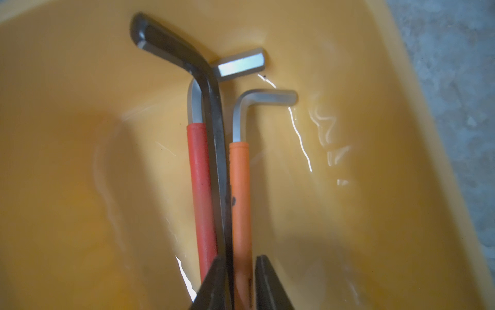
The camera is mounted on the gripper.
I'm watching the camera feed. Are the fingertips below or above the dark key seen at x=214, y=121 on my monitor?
below

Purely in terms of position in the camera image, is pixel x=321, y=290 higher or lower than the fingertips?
lower

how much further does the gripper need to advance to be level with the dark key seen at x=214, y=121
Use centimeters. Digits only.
3.3

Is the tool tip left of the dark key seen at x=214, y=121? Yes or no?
no

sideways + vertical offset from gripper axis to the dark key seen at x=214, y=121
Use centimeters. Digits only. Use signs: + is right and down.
(-1.6, -6.3)

